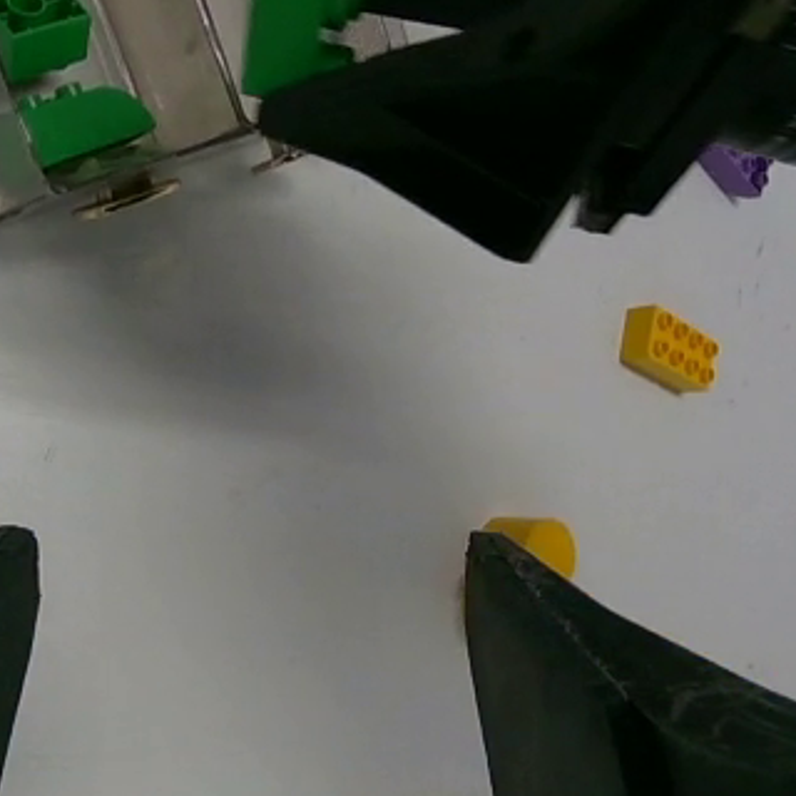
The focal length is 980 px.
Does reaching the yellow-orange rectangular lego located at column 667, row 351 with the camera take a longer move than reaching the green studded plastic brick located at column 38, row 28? yes
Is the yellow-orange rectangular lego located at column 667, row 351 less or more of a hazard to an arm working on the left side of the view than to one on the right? less
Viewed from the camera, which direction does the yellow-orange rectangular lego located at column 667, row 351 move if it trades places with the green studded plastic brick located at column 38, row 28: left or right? left
